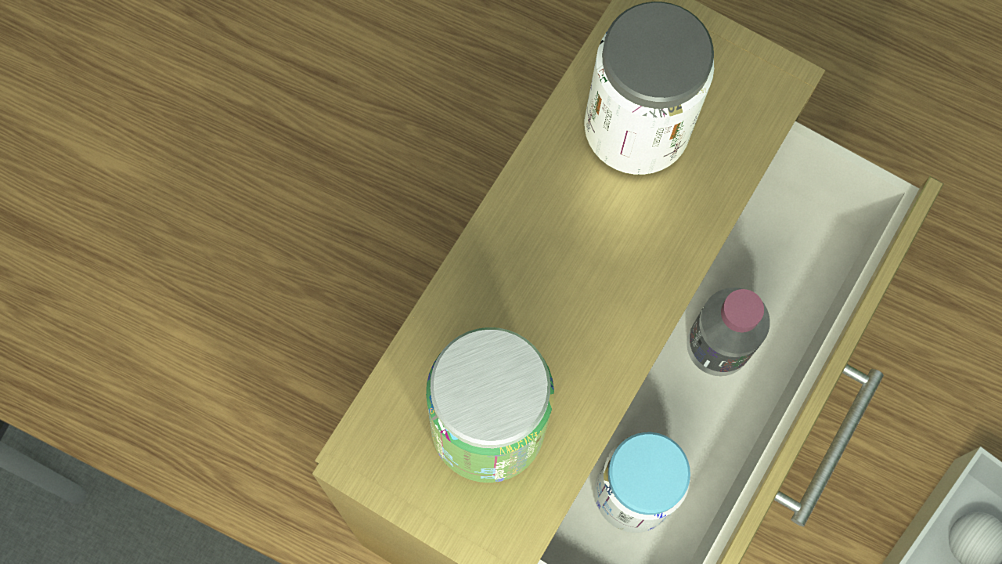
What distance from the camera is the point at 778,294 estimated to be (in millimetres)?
1137

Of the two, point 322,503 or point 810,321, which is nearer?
point 810,321

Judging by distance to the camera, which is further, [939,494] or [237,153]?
[237,153]

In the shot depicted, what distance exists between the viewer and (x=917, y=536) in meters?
1.319

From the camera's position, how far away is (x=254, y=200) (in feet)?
4.851

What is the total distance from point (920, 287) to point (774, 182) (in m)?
0.380

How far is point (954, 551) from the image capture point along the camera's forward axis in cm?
135.0

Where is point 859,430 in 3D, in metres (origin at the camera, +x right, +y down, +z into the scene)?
(0.371, 0.153, 1.419)

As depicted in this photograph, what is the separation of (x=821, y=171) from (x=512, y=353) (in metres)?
0.394

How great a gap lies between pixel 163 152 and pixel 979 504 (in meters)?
0.934

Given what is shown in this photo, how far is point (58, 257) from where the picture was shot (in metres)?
1.456

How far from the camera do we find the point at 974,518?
4.413 feet

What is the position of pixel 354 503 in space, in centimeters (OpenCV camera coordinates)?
(-10.3, 15.6, 96.7)

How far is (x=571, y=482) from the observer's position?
0.947 m

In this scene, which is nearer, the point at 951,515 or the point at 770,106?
the point at 770,106

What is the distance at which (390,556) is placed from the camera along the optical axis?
1277 mm

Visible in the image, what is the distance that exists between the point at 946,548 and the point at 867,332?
23.4 cm
